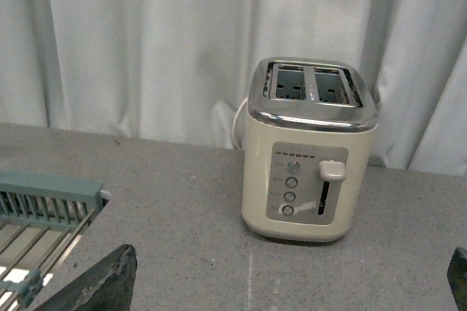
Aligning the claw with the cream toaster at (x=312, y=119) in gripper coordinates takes 52 millimetres to the right and 69 millimetres down.
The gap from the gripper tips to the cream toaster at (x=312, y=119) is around 316 millimetres.
